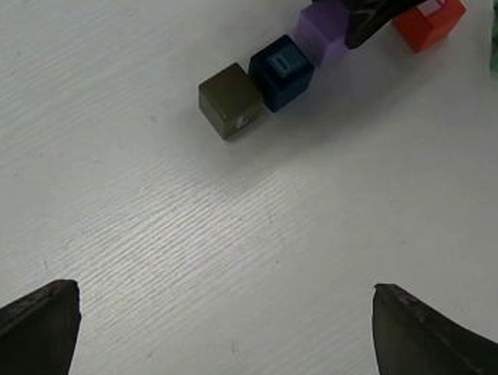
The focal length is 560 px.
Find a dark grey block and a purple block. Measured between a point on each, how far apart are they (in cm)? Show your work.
Dark grey block: at (229, 94), depth ~ 33.2 cm
Purple block: at (320, 30), depth ~ 34.2 cm
Gap across the image ~ 7.0 cm
Depth gap = 34.2 - 33.2 = 1.0 cm
Straight-line distance = sqrt(gap across the image**2 + depth gap**2) = sqrt(7.0**2 + 1.0**2) = 7.1 cm
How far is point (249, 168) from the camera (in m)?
0.354
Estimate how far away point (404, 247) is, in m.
0.350
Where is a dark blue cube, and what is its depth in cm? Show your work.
Position in the image: (279, 70)
Edge pixels: (264, 48), (297, 96)
Span in pixels = sqrt((297 - 264)**2 + (96 - 48)**2) = 58 px
Actual span ~ 3.6 cm
Depth = focal length * actual span / span in pixels = 560 * 3.6 / 58 = 34.8 cm
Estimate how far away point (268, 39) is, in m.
0.374
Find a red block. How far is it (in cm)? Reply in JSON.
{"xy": [428, 23], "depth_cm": 35.2}
